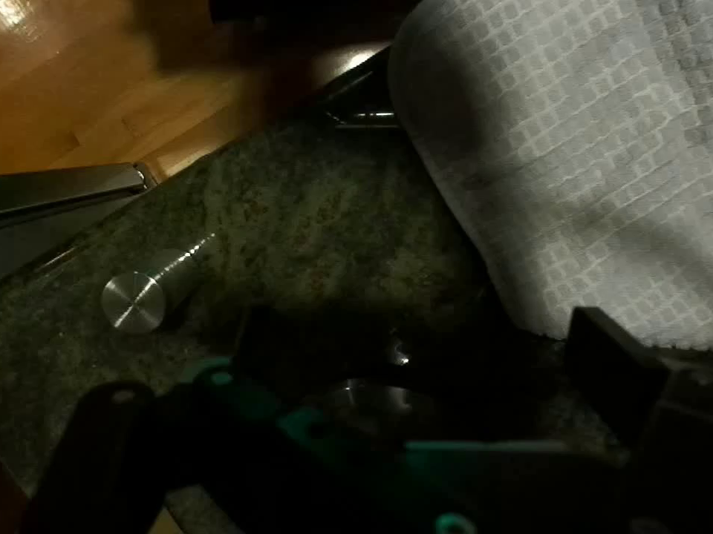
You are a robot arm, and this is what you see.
Is the spot near (x=145, y=296) nearer than 50 centimeters to the camera or not? yes
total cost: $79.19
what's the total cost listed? the total cost is $79.19.
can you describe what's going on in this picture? a dark gripper with some teal parts is reaching over a dark, speckled stone-like counter. there's a shiny round-topped metal object on the left and a pale textured cloth on the right. a glossy wooden floor shows past the edge of the counter.
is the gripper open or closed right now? it looks open, with its dark fingers spread apart.
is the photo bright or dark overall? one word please dark
